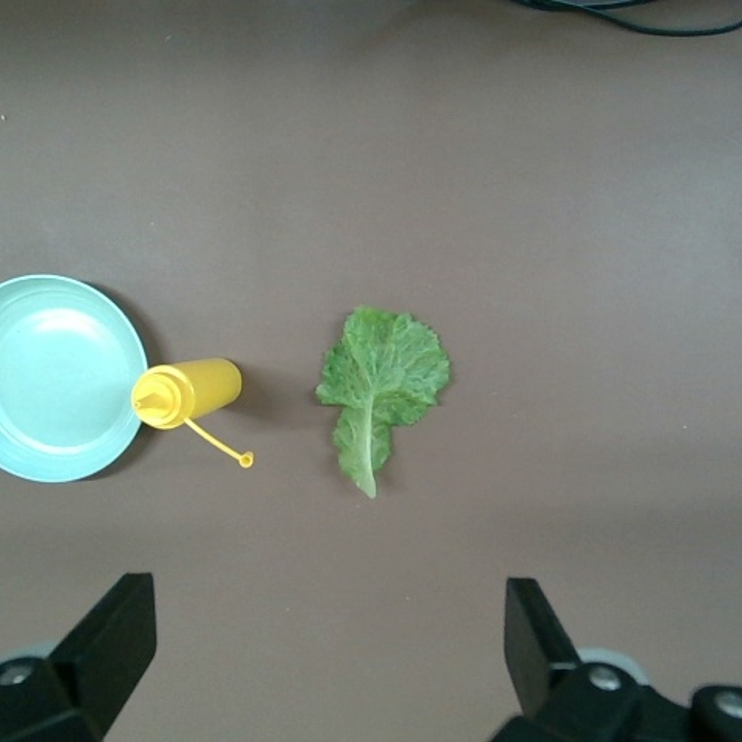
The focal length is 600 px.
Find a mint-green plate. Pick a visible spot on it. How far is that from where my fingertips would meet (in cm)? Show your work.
Where the fingertips would meet: pixel (335, 591), depth ≈ 16.4 cm
Mint-green plate: pixel (47, 359), depth ≈ 58.5 cm
Forward = object depth − fingertip depth = 58.5 − 16.4 = 42.1 cm
Right of the fingertips ≈ -31.2 cm
Down from the fingertips ≈ -7.4 cm
Straight-line distance = √(forward² + right² + down²) = √(42.1² + (-31.2)² + (-7.4)²) = 52.9 cm
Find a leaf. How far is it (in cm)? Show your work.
Location: (387, 371)
Edges: (335, 445), (417, 321)
Size in the image = √((417 − 335)² + (445 − 321)²) = 149 px
Actual size ≈ 13.9 cm
Distance from the camera = focal length × actual size / size in the image = 600 × 13.9 / 149 = 56.0 cm
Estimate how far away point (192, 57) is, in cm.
55.8
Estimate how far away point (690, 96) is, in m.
0.534
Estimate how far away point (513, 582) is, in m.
0.140
